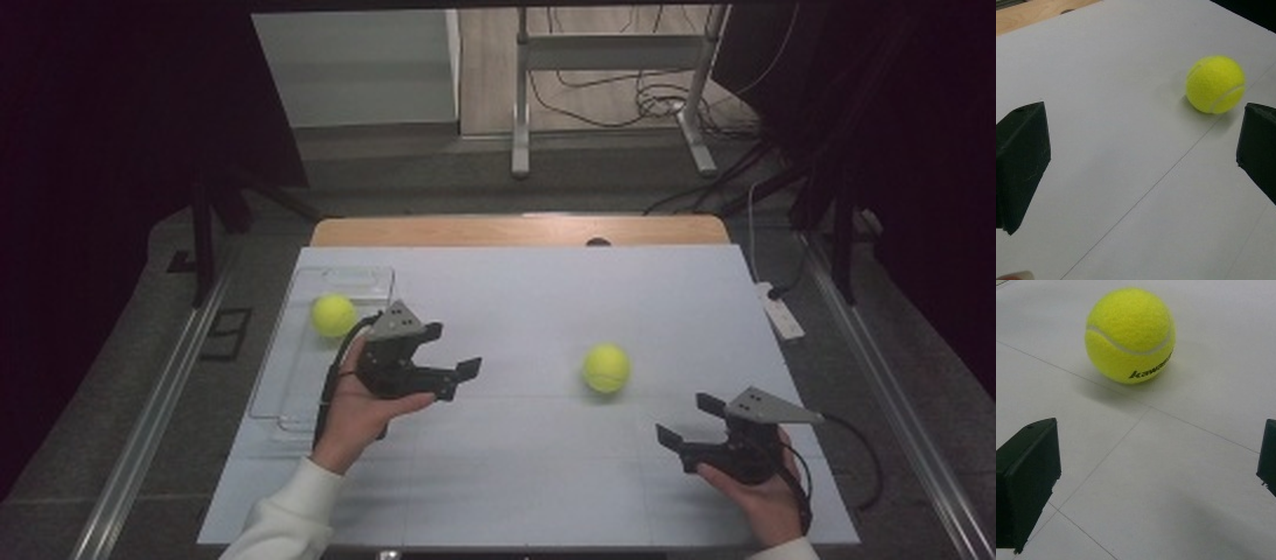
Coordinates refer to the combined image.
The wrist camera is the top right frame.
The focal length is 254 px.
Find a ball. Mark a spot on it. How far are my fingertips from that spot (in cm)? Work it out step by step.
Where the fingertips would meet: at (1138, 129), depth: about 10.8 cm
Ball: at (1215, 83), depth: about 26.9 cm
Ahead = object depth - fingertip depth = 26.9 - 10.8 = 16.1 cm
Right of the fingertips: about 8.9 cm
Down from the fingertips: about -5.6 cm
Total distance = sqrt(ahead^2 + right^2 + down^2) = sqrt(16.1^2 + 8.9^2 + (-5.6)^2) = 19.2 cm
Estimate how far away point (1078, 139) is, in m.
0.261
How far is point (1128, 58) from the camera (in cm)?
35.9
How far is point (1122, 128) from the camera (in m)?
0.279
